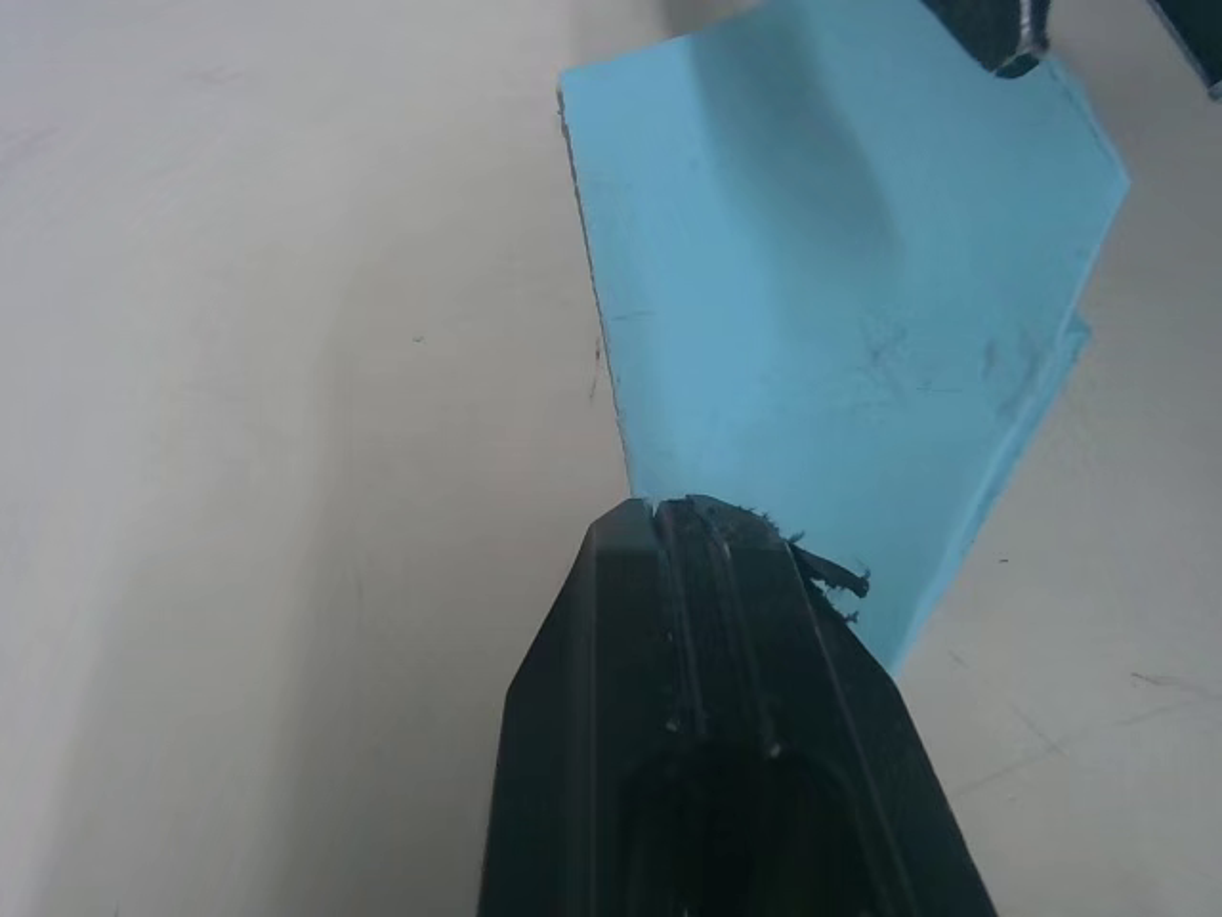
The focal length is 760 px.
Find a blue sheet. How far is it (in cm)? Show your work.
Location: (846, 228)
Edge pixels: (570, 137), (1047, 406)
Apparent size = sqrt((1047 - 570)**2 + (406 - 137)**2) = 548 px
Real size ~ 9.0 cm
Distance = focal length * real size / apparent size = 760 * 9.0 / 548 = 12.5 cm
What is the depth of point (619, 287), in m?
0.12
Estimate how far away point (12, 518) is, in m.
0.12
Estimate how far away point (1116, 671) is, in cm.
9.2
